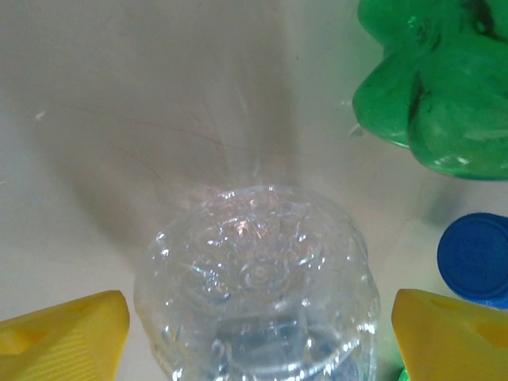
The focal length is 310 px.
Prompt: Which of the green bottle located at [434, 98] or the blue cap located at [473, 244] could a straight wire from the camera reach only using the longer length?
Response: the blue cap

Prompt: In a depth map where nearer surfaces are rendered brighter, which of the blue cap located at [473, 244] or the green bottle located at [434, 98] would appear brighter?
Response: the green bottle

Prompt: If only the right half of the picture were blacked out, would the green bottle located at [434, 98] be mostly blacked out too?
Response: yes

